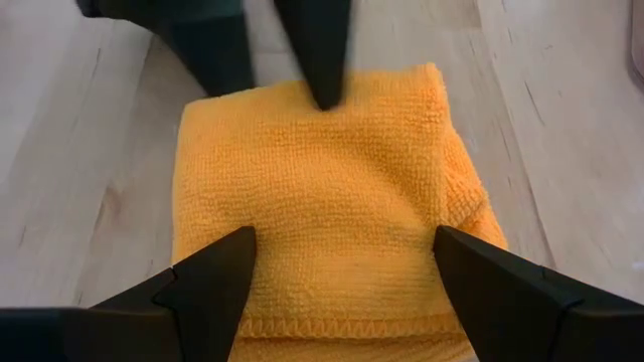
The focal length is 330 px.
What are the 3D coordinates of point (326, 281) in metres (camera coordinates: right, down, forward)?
(0.002, 0.032, 0.106)

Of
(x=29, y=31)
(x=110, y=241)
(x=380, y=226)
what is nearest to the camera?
(x=380, y=226)

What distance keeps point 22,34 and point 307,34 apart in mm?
190

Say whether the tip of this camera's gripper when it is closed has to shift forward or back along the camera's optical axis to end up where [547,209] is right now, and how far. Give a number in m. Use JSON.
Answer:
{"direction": "forward", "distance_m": 0.028}

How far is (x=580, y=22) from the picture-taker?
0.187 m

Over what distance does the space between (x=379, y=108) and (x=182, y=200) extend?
76 millimetres

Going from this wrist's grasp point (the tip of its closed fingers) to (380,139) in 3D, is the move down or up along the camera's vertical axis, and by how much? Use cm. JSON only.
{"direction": "up", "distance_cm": 3.3}

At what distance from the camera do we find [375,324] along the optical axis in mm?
105

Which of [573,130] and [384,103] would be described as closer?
[384,103]

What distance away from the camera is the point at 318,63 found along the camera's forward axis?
0.103m

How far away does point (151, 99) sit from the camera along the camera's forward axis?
0.164 m

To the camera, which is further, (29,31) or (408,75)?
(29,31)

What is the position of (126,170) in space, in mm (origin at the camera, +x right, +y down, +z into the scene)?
(-87, -6, 146)

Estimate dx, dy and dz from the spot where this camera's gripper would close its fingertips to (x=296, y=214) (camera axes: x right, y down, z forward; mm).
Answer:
(-18, -8, 0)

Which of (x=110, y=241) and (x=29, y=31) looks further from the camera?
(x=29, y=31)

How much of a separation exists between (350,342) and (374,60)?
137mm

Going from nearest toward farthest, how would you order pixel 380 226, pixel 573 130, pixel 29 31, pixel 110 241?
pixel 380 226, pixel 110 241, pixel 573 130, pixel 29 31

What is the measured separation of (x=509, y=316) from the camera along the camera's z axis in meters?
0.072

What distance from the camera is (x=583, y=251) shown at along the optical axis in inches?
5.08

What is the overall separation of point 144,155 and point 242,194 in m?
0.068

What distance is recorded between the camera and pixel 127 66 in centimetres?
17.3

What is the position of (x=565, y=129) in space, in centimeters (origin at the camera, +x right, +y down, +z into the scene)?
(11.8, -2.6, 15.5)

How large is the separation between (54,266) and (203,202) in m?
0.071

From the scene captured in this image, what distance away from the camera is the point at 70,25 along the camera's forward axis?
7.37 inches

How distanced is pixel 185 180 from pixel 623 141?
0.642 ft

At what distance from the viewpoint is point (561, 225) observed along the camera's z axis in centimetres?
13.4

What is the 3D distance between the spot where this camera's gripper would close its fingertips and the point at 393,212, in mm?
17
